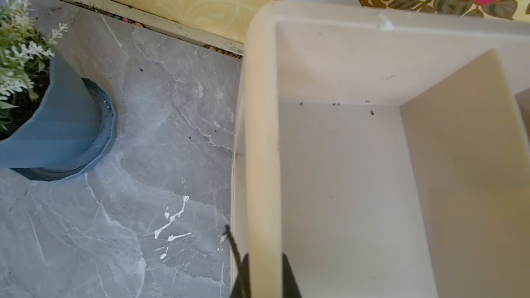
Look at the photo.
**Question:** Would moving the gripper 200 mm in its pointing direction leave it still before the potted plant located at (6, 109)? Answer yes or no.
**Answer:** no

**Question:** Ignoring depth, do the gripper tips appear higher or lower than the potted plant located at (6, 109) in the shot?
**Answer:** The gripper tips are lower in the shot.

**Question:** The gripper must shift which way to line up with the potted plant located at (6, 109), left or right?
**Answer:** Left, that's it.

